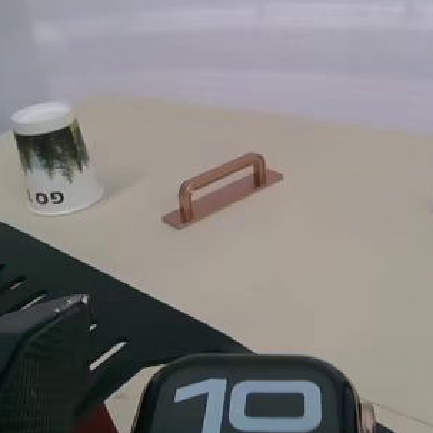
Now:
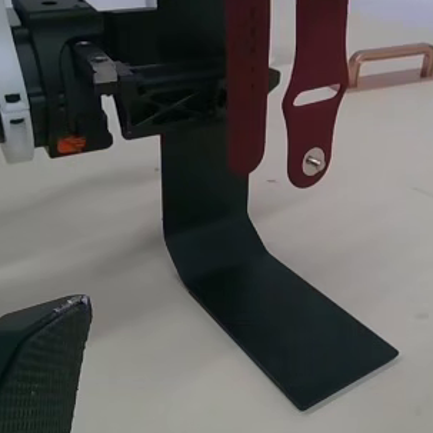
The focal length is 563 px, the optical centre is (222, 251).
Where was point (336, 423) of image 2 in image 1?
out of view
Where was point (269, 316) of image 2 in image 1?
out of view
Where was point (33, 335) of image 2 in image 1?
on the gripper
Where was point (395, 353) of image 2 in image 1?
out of view
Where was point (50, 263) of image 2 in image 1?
out of view
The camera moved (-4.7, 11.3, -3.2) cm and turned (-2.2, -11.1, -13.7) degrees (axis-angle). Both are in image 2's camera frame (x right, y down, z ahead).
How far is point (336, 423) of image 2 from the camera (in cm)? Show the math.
In image 1: out of view, so can't triangulate
Estimated depth ~ 21.1 cm
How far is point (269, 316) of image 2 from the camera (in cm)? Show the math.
In image 1: out of view, so can't triangulate
Estimated depth ~ 25.9 cm
